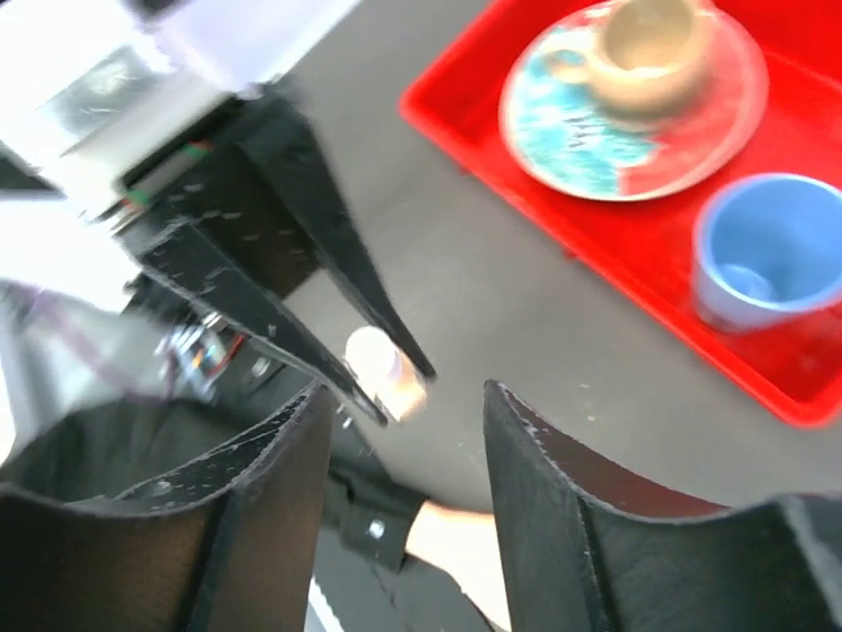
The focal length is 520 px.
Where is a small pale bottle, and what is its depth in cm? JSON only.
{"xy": [387, 375], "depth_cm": 19.3}
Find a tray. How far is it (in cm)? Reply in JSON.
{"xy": [636, 242], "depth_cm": 46.6}
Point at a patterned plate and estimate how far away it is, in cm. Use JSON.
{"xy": [554, 128], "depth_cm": 50.5}
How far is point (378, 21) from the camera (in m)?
0.646
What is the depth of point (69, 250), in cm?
41.4
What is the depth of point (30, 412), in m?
0.648
